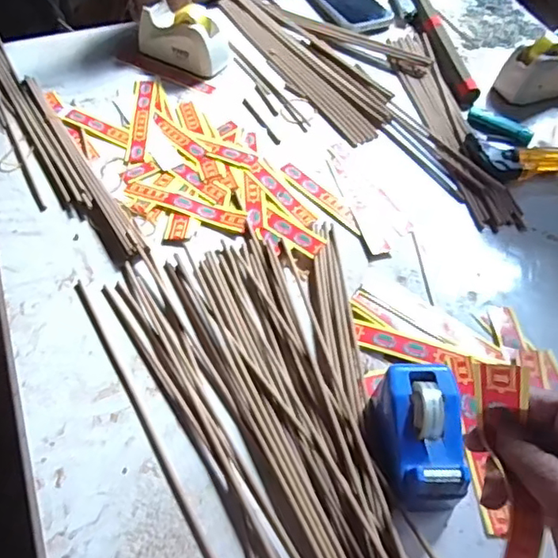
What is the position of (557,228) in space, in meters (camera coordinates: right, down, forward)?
(0.290, -0.052, 0.600)

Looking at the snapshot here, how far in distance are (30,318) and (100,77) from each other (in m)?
0.37

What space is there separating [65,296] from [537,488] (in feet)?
1.34

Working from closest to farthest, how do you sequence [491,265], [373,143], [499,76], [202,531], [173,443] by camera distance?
[202,531]
[173,443]
[491,265]
[373,143]
[499,76]

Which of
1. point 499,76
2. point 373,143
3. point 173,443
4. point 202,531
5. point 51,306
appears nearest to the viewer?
point 202,531

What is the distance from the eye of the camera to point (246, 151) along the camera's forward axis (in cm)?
62.4

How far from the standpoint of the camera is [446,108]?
0.70m

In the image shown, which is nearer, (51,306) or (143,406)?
(143,406)

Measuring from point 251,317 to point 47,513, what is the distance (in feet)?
0.75

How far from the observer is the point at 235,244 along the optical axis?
1.813ft

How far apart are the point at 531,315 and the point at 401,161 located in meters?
0.23

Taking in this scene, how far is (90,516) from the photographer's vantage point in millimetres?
387

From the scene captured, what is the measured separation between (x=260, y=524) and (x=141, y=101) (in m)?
0.51

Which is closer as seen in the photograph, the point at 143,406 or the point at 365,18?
the point at 143,406

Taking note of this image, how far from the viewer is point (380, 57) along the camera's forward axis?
0.77 metres

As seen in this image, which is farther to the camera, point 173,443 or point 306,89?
point 306,89

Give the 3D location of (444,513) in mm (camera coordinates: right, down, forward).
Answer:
(123, 175, 410)

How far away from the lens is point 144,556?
374 mm

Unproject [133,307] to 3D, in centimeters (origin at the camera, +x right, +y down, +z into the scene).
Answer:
(-13.3, 2.6, 49.8)

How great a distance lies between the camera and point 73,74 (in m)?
0.71

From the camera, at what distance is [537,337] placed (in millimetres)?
517

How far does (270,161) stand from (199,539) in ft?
1.31

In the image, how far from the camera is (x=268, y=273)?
0.53 meters
